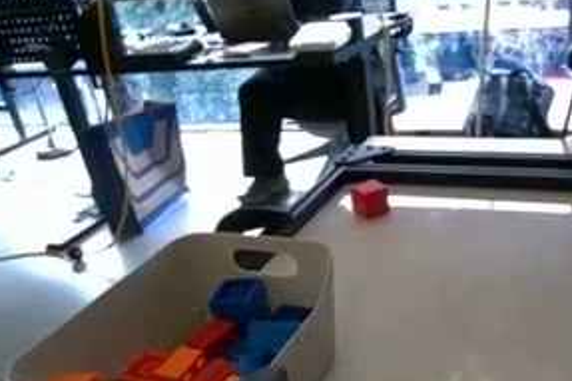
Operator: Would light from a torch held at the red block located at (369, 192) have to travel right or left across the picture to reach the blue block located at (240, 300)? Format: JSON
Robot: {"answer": "left"}
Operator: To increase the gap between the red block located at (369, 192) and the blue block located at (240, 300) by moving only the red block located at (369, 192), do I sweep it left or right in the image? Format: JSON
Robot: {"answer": "right"}
